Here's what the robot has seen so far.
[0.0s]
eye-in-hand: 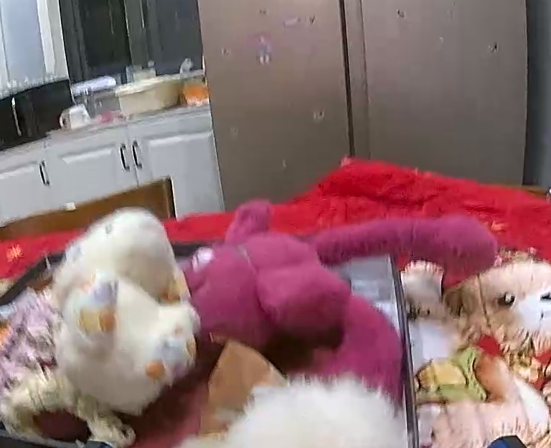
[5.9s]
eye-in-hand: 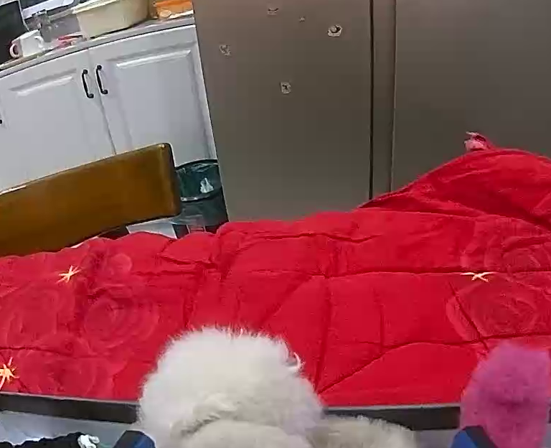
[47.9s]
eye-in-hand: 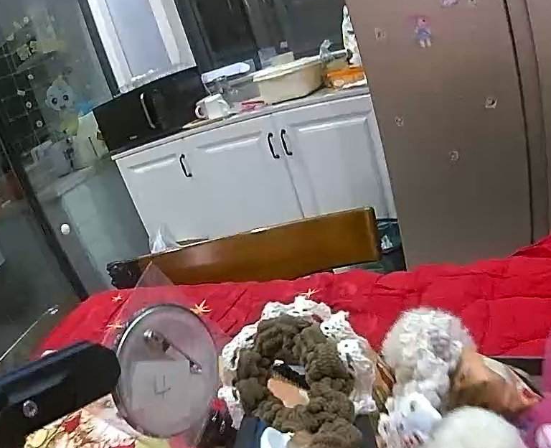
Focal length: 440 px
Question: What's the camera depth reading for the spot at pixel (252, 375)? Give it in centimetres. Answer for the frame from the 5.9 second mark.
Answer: 11.9 cm

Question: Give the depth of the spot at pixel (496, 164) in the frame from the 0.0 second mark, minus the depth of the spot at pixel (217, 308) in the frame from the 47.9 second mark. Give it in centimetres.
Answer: 67.1 cm

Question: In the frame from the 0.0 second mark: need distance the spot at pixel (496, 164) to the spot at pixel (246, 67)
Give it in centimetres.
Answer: 74.7 cm

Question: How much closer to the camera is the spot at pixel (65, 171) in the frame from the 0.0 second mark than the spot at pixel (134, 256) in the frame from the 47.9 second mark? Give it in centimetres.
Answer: 52.0 cm

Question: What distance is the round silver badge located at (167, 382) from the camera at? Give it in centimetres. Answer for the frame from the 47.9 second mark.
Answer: 16.5 cm

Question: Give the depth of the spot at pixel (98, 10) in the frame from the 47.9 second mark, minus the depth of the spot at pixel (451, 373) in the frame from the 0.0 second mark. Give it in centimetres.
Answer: 185.9 cm

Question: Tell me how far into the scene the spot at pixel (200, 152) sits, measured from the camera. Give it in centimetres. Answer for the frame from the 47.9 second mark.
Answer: 187.8 cm

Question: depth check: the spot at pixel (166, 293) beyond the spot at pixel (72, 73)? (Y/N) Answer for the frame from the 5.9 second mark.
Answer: N

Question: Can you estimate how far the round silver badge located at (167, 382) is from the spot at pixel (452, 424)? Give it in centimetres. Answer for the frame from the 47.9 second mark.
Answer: 11.7 cm

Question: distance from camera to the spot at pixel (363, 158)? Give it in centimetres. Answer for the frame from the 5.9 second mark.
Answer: 108.9 cm

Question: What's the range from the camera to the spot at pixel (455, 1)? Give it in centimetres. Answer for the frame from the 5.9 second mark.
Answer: 83.2 cm

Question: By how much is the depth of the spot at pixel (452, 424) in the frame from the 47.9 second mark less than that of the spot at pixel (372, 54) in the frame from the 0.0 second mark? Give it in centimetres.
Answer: 95.6 cm

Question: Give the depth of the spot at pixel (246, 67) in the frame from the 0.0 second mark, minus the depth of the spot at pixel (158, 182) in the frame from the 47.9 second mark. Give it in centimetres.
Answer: -86.2 cm

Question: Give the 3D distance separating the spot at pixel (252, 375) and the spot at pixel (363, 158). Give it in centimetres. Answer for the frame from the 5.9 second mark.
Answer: 101.9 cm

